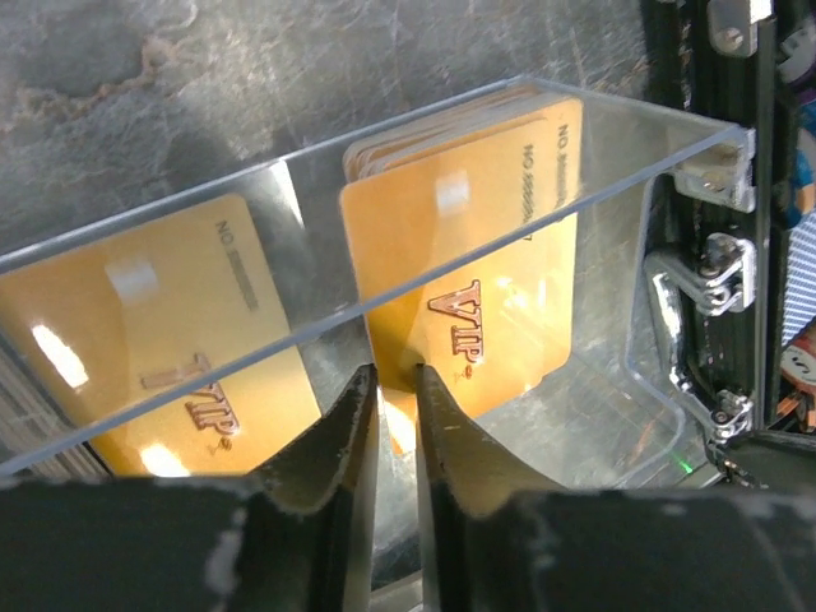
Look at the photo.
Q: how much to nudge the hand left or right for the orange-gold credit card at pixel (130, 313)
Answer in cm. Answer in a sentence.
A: The left-right offset of the orange-gold credit card at pixel (130, 313) with respect to the end effector is 5.9 centimeters left.
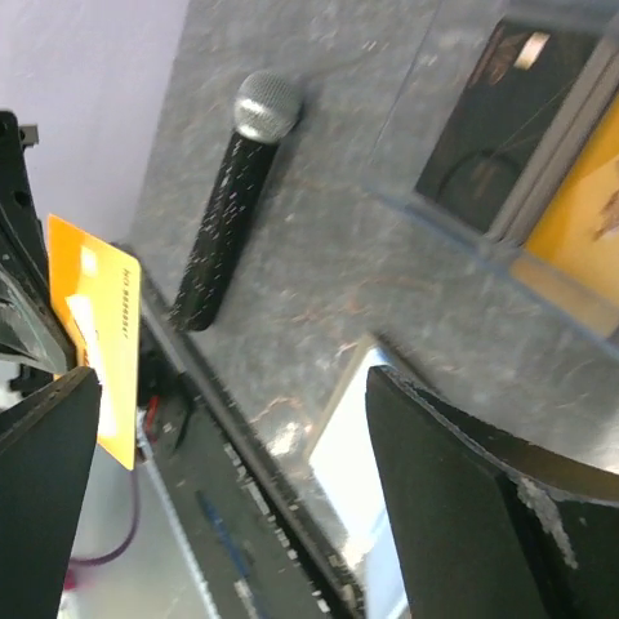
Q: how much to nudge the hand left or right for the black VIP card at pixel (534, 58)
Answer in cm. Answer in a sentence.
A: The left-right offset of the black VIP card at pixel (534, 58) with respect to the end effector is 14.2 centimeters right.
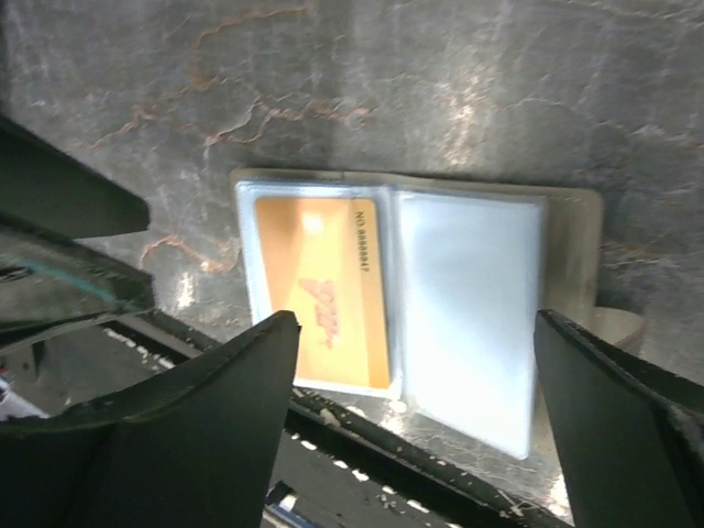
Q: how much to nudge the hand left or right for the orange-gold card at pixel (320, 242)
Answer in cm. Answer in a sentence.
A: The left-right offset of the orange-gold card at pixel (320, 242) with respect to the end effector is 4.0 centimeters left.
